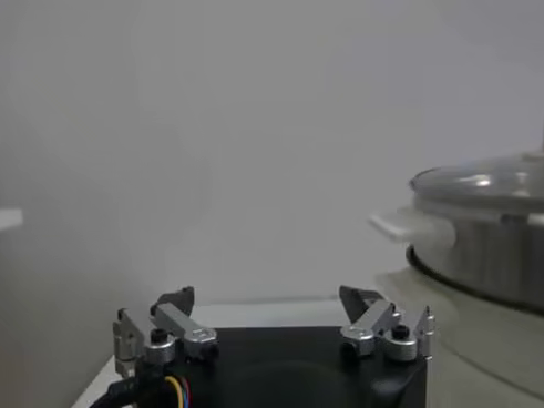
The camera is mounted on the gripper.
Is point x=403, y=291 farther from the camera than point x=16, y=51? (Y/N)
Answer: N
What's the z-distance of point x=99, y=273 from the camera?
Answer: roughly 62.8 centimeters
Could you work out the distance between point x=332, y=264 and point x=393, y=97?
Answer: roughly 29.0 centimeters
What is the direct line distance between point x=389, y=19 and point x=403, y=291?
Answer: roughly 45.8 centimeters
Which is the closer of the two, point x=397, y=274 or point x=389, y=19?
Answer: point x=397, y=274
